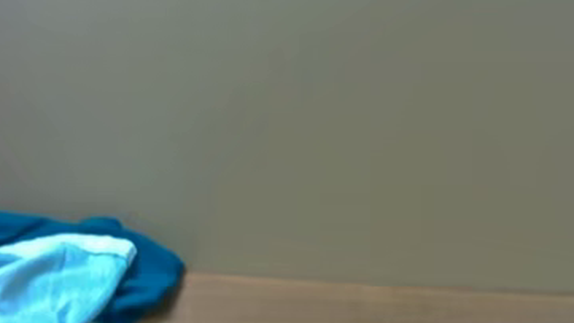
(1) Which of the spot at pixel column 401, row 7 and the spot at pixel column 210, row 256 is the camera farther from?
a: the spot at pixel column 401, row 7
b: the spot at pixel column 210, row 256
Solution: b: the spot at pixel column 210, row 256
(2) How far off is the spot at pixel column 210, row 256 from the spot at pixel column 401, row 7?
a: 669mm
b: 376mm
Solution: b: 376mm
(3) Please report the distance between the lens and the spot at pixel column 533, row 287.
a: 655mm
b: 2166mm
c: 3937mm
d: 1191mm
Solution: a: 655mm
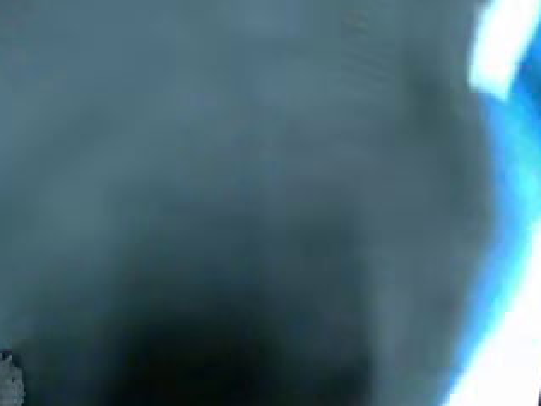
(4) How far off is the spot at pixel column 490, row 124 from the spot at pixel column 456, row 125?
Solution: 13mm.
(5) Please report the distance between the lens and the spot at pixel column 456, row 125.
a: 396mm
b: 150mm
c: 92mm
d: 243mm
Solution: b: 150mm
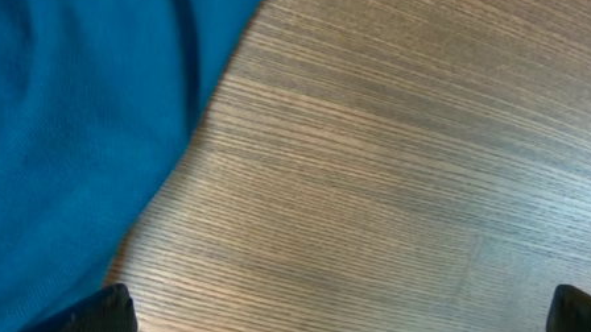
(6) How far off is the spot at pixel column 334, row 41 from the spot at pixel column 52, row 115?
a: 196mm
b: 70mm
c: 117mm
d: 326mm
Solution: c: 117mm
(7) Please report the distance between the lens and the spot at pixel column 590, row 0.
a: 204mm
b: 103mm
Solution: a: 204mm
